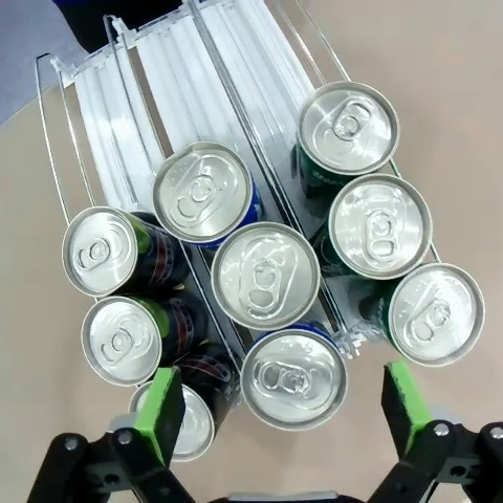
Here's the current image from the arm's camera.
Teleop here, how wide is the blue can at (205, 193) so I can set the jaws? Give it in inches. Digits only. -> 2.0
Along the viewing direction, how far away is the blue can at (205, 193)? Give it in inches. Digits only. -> 7.2
